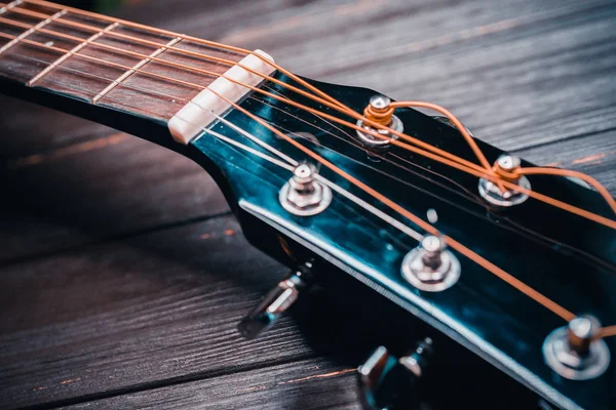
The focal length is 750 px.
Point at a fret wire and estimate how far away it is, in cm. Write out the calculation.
Location: (71, 53)
Edge pixels: (28, 84), (117, 23)
Size in the image = √((117 - 28)² + (84 - 23)²) = 108 px
Actual size ≈ 4.1 cm
Distance from the camera = focal length × actual size / size in the image = 750 × 4.1 / 108 = 28.5 cm
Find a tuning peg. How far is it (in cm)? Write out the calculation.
Location: (275, 302)
Edge pixels: (242, 335), (311, 264)
Size in the image = √((311 - 242)² + (335 - 264)²) = 99 px
Actual size ≈ 2.8 cm
Distance from the camera = focal length × actual size / size in the image = 750 × 2.8 / 99 = 21.2 cm
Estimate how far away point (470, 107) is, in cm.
30.8
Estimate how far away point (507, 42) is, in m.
0.33
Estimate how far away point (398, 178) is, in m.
0.22
